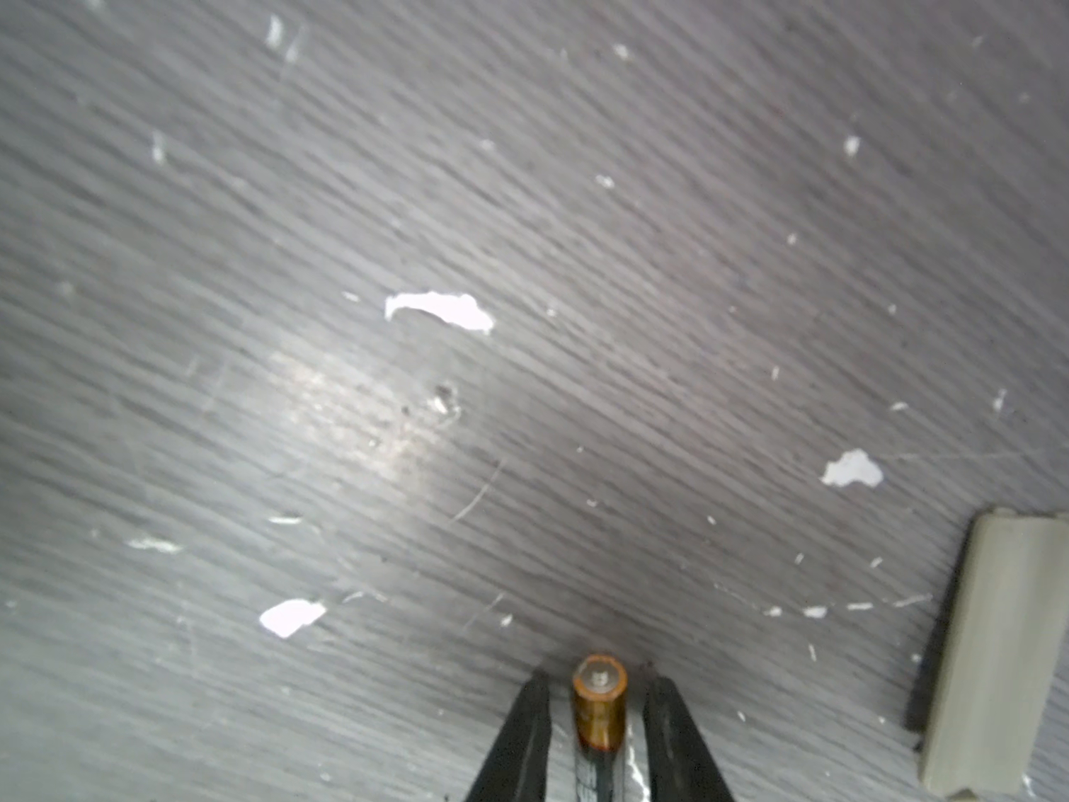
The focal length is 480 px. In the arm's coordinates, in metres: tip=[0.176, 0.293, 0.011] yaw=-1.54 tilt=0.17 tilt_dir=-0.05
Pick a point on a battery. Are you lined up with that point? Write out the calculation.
Battery: at (601, 677)
Where the gripper would land: (595, 702)
Offset right in the picture ≈ 0.001 m
Offset up in the picture ≈ 0.008 m
Picture right, in the arm's axes = (cos(yaw), sin(yaw)) = (cos(-1.54), sin(-1.54)) = (0.031, -1.000)
Picture up, in the arm's axes = (-sin(yaw), cos(yaw)) = (1.000, 0.031)
Move = offset right × picture right + offset up × picture up = 0.001 × (0.031, -1.000) + 0.008 × (1.000, 0.031) = (0.008, -0.001) m
Goal = tip + move = (0.176, 0.293) + (0.008, -0.001) = (0.184, 0.292) m
Length of the move = √(0.008² + (-0.001)²) = 0.008 m
Lined up (within 0.02 m)? 0.008 < 0.02, so yes
